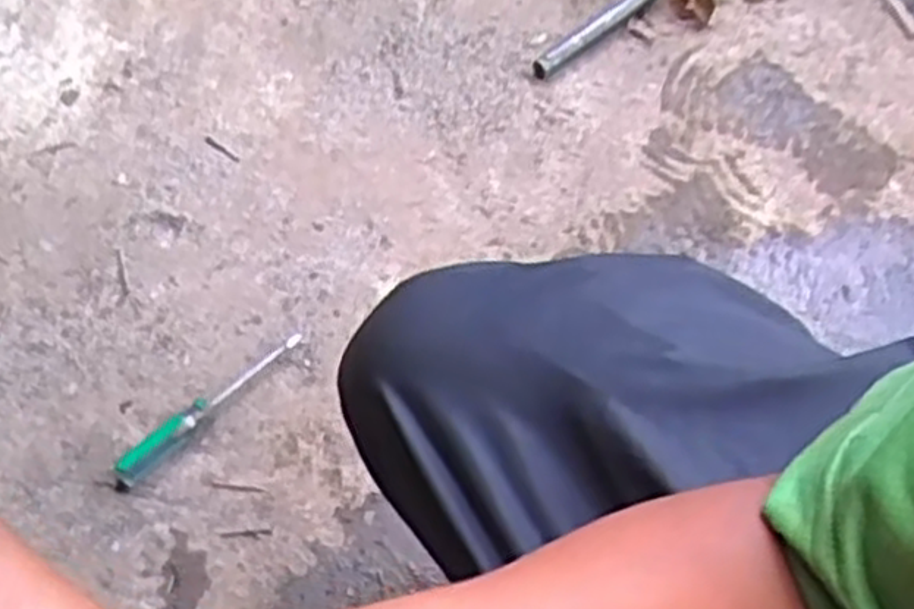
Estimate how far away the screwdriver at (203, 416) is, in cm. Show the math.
Opposite edges: (117, 487), (298, 332)
Actual size parallel to the image plane: about 19.2 cm
Size in pixels = sqrt((298 - 117)^2 + (487 - 332)^2) = 238 px
Focal length: about 1030 px
Depth = focal length * actual size / size in pixels = 1030 * 19.2 / 238 = 83.1 cm
